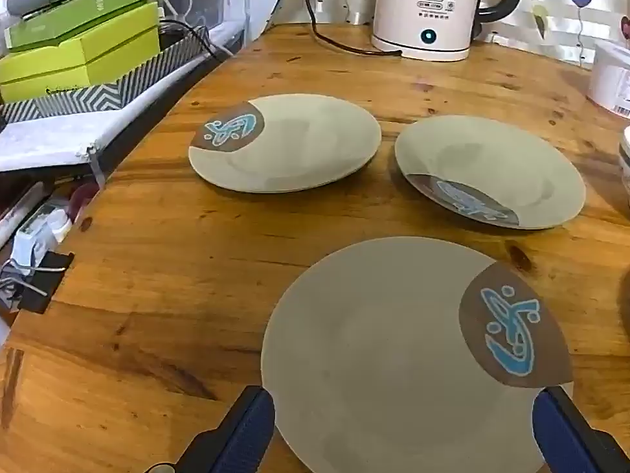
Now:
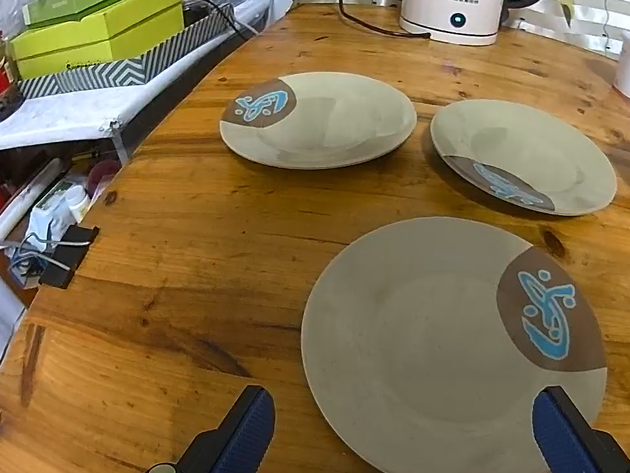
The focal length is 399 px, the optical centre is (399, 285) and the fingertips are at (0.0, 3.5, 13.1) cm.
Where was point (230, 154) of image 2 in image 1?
[198, 179]
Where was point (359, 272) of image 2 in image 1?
[319, 295]
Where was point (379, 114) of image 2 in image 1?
[343, 134]
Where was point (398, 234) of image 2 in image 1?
[359, 256]
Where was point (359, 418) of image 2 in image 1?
[319, 441]
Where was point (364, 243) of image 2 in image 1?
[324, 266]
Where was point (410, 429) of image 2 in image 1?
[370, 451]
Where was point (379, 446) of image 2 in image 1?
[339, 469]
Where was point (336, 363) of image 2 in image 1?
[296, 386]
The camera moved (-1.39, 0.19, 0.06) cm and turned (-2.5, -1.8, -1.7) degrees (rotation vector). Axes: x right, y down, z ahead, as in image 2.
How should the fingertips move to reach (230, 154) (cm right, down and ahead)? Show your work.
In image 1: (198, 179)
Lens distortion: too large to triangulate
Depth ~ 26.9 cm
Right of the camera ~ -12.7 cm
Down from the camera ~ -9.9 cm
Offset = (right, down, depth) - fingertips = (-12.7, -9.9, 26.9) - (0.0, 3.5, 13.1) = (-12.7, -13.4, 13.8) cm
Between the fingers? no
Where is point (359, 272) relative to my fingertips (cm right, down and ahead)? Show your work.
In image 1: (319, 295)
Lens distortion: small
With the camera's turn undone = (319, 295) rotated by (2.5, 1.8, 1.7) degrees = (332, 275)
Disparity in x = 332 - 359 = -27 px
Pixels from centre = 332 - 399 = -67 px
Depth = (focal length * move right - pixels from centre * move ahead) / disparity = (399 * (-1.39) - (-67) * 0.06) / (-27) = (-554.61 - (-4.02)) / (-27) = -550.59 / (-27) = 20.4 cm
Right of the camera = (x - centre x) * depth / focal length = (359 - 399) * 20.4 / 399 = -2.0 cm
Down from the camera = (y - centre y) * depth / focal length = (272 - 285) * 20.4 / 399 = -0.7 cm
Offset = (right, down, depth) - fingertips = (-2.0, -0.7, 20.4) - (0.0, 3.5, 13.1) = (-2.0, -4.2, 7.3) cm
Between the fingers? no
